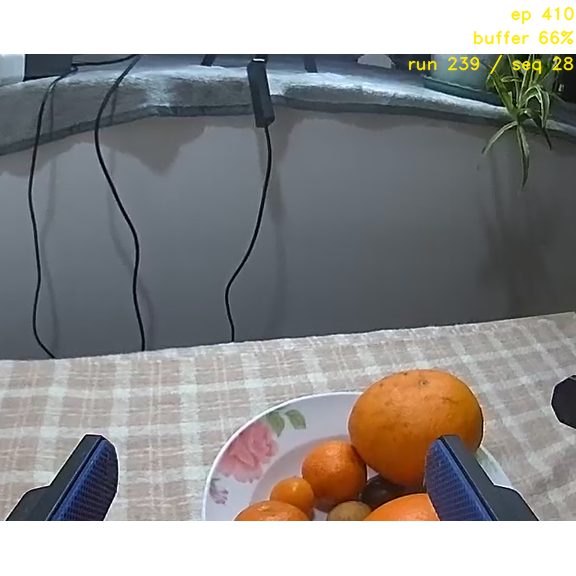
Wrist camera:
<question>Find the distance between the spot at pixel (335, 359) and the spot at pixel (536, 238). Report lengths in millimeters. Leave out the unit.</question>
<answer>465</answer>
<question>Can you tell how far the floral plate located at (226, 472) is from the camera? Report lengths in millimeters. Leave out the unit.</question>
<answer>244</answer>
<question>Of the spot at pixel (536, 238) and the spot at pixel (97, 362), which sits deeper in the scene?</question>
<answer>spot at pixel (536, 238)</answer>
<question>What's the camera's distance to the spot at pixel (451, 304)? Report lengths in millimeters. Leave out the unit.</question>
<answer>689</answer>
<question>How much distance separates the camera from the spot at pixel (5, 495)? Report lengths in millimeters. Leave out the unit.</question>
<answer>233</answer>
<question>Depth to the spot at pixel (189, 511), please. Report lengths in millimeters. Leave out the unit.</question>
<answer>251</answer>
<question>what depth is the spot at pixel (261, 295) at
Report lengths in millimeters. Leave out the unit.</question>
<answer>592</answer>
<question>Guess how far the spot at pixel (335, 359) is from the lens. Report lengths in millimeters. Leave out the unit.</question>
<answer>389</answer>
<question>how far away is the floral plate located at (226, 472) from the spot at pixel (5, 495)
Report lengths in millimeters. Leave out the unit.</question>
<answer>141</answer>
